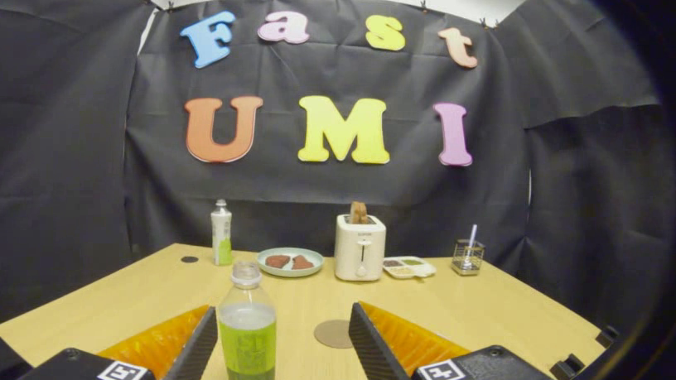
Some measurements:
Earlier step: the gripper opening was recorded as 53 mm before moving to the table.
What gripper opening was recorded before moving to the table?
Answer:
53 mm
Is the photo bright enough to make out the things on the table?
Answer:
Yes, the table is brightly and evenly lit.
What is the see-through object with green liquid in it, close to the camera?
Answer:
a plastic bottle
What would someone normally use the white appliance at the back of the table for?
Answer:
toasting bread
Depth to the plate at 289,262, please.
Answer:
Roughly 77.9 cm
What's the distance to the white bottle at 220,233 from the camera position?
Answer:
Roughly 71.6 cm
